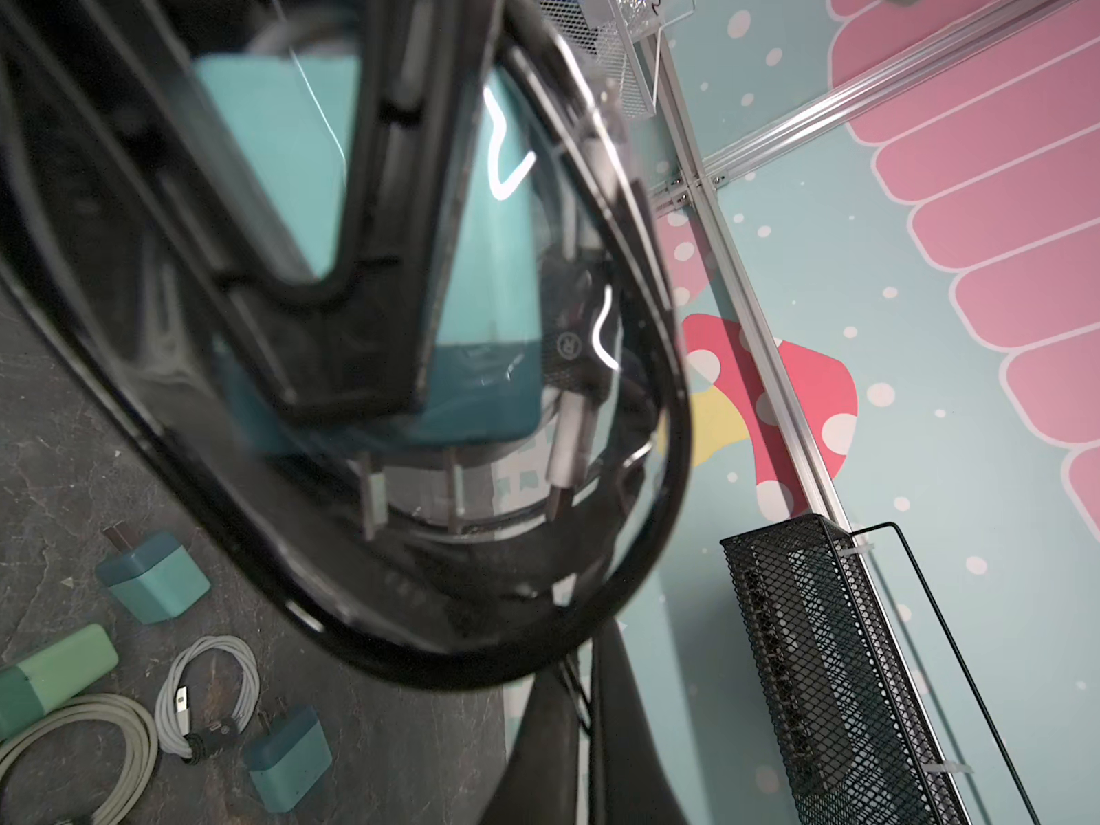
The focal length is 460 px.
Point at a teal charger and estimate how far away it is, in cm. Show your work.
Location: (289, 757)
Edges: (268, 734), (313, 786)
Size in pixels = sqrt((313 - 268)^2 + (786 - 734)^2) = 69 px
Real size: about 5.0 cm
Distance from the camera = focal length * real size / size in pixels = 460 * 5.0 / 69 = 33.3 cm
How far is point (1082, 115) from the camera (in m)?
0.54
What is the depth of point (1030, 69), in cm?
57.9
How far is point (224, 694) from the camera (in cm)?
32.0
